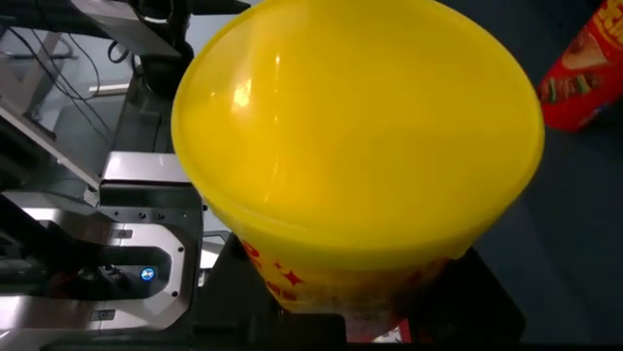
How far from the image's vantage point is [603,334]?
0.793ft

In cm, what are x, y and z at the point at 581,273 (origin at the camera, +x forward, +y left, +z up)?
(26.5, -23.1, -8.3)

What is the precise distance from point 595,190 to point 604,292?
0.335 feet

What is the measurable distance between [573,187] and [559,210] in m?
0.04

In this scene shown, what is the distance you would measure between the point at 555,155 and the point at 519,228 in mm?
105

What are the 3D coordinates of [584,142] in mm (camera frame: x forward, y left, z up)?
(336, -296, 35)

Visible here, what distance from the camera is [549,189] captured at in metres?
0.31

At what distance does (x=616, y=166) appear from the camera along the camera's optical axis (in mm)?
322

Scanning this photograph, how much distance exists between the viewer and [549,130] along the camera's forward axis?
0.34m

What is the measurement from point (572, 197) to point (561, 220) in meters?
0.03

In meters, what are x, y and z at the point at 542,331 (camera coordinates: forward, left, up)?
(0.241, -0.180, -0.121)

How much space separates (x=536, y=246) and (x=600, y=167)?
12.9 cm

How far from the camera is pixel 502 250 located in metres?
0.27

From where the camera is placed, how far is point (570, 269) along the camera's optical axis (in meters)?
0.27

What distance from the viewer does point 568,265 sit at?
26.8 centimetres

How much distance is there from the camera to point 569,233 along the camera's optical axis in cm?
28.3

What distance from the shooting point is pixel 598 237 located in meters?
0.28

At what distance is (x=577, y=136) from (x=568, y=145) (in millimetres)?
19
